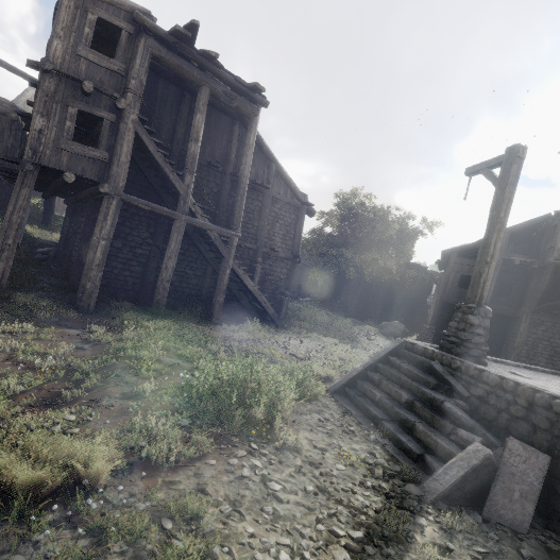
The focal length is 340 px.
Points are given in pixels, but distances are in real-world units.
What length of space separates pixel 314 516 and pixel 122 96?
42.1 ft

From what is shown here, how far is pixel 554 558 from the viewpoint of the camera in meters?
3.55

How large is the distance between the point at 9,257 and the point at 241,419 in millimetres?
9103

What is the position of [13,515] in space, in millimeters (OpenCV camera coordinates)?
(-2062, 1829, 2528)

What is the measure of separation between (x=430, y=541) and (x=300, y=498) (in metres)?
1.42

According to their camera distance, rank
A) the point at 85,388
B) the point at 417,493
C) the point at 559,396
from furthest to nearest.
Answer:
the point at 85,388, the point at 559,396, the point at 417,493

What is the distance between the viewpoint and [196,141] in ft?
42.1

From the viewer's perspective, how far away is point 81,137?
1633cm

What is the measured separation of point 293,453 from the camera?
15.1 feet

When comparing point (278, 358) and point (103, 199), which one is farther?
point (103, 199)

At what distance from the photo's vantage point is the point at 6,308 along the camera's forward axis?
9049mm

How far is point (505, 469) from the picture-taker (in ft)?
14.1

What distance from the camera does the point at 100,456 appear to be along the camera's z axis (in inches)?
126

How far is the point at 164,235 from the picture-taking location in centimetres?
1456

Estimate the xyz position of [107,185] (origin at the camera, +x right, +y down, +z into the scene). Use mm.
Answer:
(-5482, -2967, 11106)

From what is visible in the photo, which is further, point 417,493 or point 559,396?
point 559,396

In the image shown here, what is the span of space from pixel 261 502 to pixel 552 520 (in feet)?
12.7

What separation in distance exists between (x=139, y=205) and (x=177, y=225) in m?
1.45

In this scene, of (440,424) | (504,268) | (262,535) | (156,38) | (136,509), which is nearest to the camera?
(136,509)

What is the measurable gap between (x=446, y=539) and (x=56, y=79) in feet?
45.4

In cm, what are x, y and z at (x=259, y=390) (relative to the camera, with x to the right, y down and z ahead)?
(-34, 188, 562)

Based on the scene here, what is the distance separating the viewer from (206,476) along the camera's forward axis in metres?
3.64

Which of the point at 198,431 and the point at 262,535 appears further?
the point at 198,431
